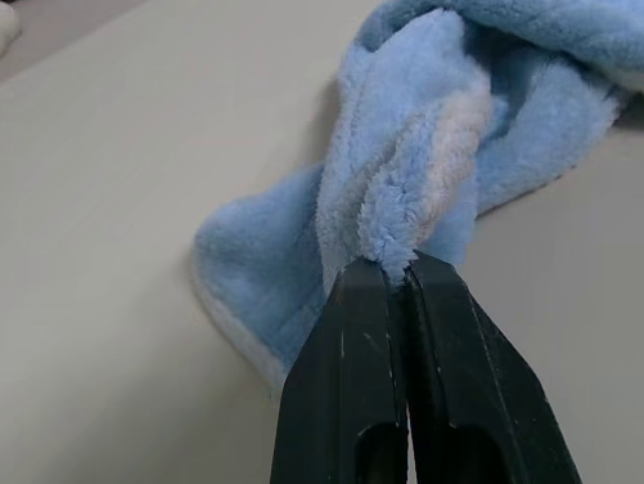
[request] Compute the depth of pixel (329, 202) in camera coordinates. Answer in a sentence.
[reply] The depth is 4.4 in.
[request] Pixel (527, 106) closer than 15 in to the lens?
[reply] yep
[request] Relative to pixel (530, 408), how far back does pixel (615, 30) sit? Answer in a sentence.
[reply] That's about 4.2 in.
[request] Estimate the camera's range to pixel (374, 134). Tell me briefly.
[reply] Around 5.3 in.
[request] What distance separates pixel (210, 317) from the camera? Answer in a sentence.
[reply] I'd estimate 7.1 in.
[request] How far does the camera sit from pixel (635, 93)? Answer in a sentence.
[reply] That's 7.5 in.
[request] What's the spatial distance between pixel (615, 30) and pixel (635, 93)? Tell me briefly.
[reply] Best guess: 1.4 in.
